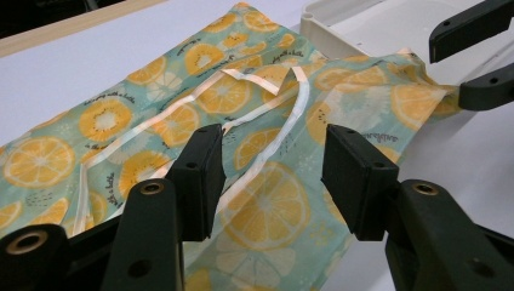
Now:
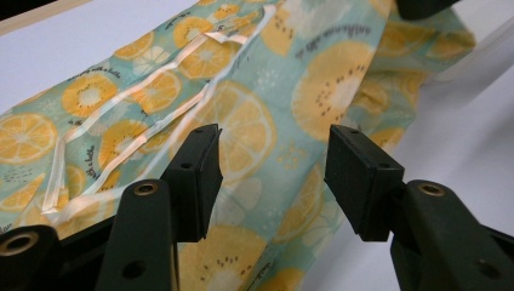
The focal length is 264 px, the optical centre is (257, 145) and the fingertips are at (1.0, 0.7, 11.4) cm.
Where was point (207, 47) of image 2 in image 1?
[224, 83]
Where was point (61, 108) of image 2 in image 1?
[78, 132]
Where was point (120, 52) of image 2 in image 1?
[134, 77]
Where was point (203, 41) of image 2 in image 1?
[220, 77]
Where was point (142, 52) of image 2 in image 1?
[155, 78]
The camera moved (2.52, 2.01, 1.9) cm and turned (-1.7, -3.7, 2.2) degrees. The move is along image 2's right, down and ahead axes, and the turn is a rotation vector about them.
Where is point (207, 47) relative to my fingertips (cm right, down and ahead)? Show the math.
In image 1: (224, 83)
Lens distortion: small
Corrected for the turn = (224, 83) rotated by (1.7, 3.7, -2.2) degrees = (239, 76)
Disparity in x = 239 - 207 = 32 px
Pixels from centre = 239 - 257 = -18 px
Depth = (focal length × move right - pixels from centre × move ahead) / disparity = (264 × 2.52 - (-18) × 1.9) / 32 = (665.28 - (-34.2)) / 32 = 699.48 / 32 = 21.9 cm
Right of the camera = (x - centre x) × depth / focal length = (207 - 257) × 21.9 / 264 = -4.1 cm
Down from the camera = (y - centre y) × depth / focal length = (47 - 145) × 21.9 / 264 = -8.1 cm
Offset = (right, down, depth) - fingertips = (-4.1, -8.1, 21.9) - (1.0, 0.7, 11.4) = (-5.1, -8.8, 10.5) cm
If I closed now, would that point be between the fingertips? no
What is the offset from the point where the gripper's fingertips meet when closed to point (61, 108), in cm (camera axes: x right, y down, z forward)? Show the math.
In image 1: (78, 132)
Lens distortion: small
Corrected for the turn = (78, 132) rotated by (1.7, 3.7, -2.2) degrees = (101, 131)
Disparity in x = 101 - 61 = 40 px
Pixels from centre = 101 - 257 = -156 px
Depth = (focal length × move right - pixels from centre × move ahead) / disparity = (264 × 2.52 - (-156) × 1.9) / 40 = (665.28 - (-296.4)) / 40 = 961.68 / 40 = 24.0 cm
Right of the camera ≈ -18.0 cm
Down from the camera ≈ -3.4 cm
Offset = (right, down, depth) - fingertips = (-18.0, -3.4, 24.0) - (1.0, 0.7, 11.4) = (-19.0, -4.1, 12.6) cm
If I closed now, would that point be between the fingertips? no
